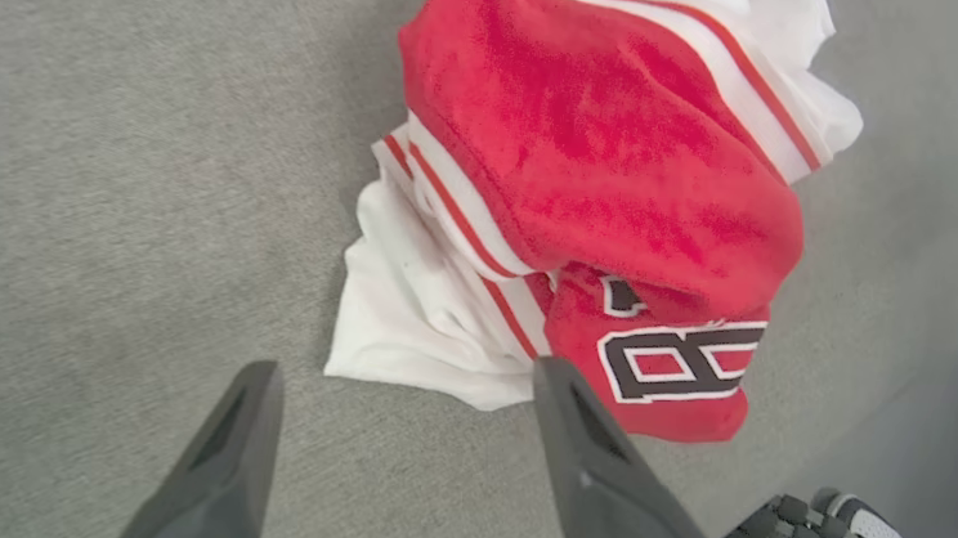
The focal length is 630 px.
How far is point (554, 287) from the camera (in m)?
0.202
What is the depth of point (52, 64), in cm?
19.9
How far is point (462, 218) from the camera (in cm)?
18.4
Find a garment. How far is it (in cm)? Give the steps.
Pixel: (578, 210)
Edges: (407, 104), (789, 188)
Size in the image = √((789 − 407)² + (188 − 104)²) = 391 px
True size ≈ 11.7 cm
Depth = focal length × true size ÷ size in the image = 630 × 11.7 ÷ 391 = 18.9 cm
